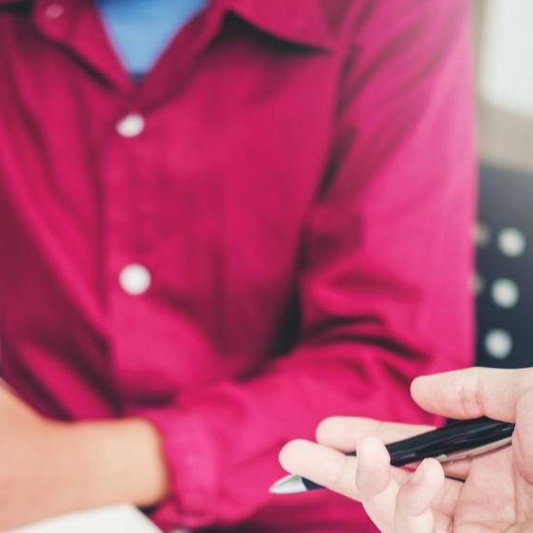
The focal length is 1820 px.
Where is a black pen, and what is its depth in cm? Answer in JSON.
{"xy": [428, 447], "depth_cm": 90.4}
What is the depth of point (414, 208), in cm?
123.4
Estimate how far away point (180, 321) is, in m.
1.331
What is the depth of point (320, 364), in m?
1.228
